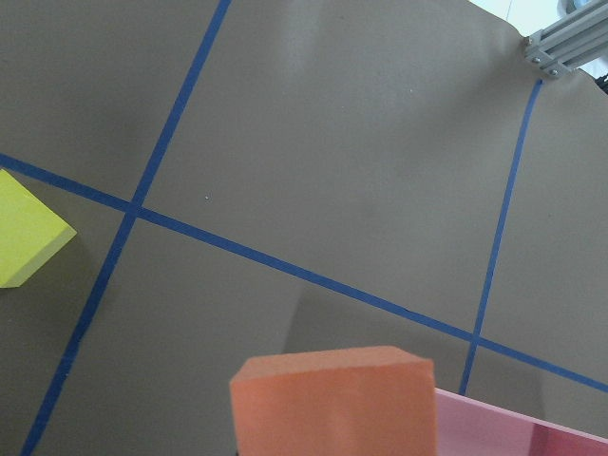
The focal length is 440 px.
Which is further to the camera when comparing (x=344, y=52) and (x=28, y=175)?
(x=344, y=52)

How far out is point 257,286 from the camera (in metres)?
0.432

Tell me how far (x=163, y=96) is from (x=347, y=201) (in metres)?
0.211

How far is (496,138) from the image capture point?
0.551 m

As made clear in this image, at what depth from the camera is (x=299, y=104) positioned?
465 mm

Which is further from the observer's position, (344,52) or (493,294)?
(493,294)

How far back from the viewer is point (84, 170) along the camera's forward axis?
38.8cm

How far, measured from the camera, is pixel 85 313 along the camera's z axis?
1.240ft

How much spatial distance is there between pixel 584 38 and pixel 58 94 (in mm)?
583

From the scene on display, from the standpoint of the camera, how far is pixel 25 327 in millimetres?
362

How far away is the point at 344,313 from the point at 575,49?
44.1cm

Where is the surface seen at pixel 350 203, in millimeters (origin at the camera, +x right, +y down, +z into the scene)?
(50, -28, 474)

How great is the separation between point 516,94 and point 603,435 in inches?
18.09

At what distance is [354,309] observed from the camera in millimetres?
465

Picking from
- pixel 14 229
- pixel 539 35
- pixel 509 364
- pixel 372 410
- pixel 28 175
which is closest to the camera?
pixel 372 410

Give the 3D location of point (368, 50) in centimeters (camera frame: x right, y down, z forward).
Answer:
(7.3, -20.2, 49.8)

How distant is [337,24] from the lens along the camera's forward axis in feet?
1.603

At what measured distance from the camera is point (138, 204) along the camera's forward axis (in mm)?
401

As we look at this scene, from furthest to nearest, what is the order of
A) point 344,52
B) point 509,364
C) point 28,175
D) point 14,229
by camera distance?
point 509,364 → point 344,52 → point 28,175 → point 14,229

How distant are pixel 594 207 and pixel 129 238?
59.0 cm

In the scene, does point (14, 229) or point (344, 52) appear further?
point (344, 52)

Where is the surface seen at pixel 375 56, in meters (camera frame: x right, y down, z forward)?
(0.082, -0.197, 0.501)

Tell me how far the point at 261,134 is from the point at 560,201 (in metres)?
0.408
